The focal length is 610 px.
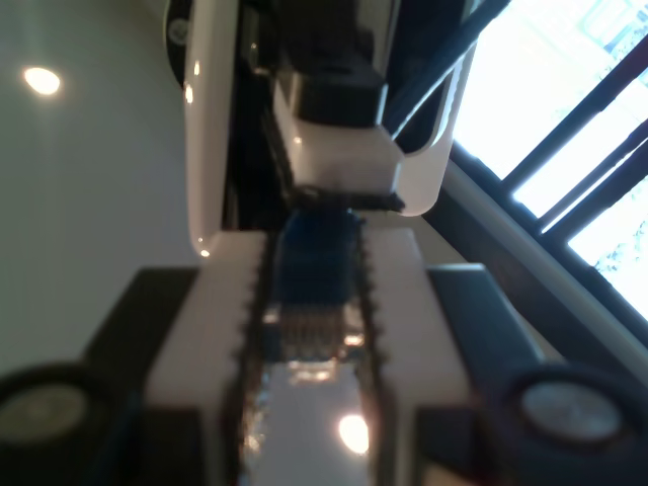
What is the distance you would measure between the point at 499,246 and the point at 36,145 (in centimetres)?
215.6

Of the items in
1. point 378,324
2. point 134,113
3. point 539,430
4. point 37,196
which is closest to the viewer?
point 539,430

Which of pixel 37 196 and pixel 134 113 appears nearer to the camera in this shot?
pixel 37 196

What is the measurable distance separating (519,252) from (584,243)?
11.71 inches

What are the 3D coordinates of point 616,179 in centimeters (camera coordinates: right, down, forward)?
(132.1, -30.2, 278.8)

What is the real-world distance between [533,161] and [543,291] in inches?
25.83

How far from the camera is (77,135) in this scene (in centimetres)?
232.0

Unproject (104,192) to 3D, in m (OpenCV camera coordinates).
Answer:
(-0.799, -0.200, 2.287)

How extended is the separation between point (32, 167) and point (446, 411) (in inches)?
94.72

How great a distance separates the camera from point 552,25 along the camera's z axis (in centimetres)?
269.4

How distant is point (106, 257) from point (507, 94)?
192.6 cm

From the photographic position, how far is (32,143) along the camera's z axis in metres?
2.244

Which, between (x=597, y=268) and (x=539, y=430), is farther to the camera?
(x=597, y=268)

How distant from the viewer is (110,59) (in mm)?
2460

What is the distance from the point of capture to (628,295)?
2954 mm

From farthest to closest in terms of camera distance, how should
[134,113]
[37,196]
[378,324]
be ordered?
[134,113], [37,196], [378,324]

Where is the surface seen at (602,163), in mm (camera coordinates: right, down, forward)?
(1261, -375, 2785)

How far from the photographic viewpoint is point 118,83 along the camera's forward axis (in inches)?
96.15

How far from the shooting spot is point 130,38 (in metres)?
2.519

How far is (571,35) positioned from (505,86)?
0.345m

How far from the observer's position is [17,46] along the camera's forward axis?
91.23 inches

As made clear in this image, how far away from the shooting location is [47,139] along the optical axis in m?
2.270

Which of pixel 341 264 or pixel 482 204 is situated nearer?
pixel 341 264
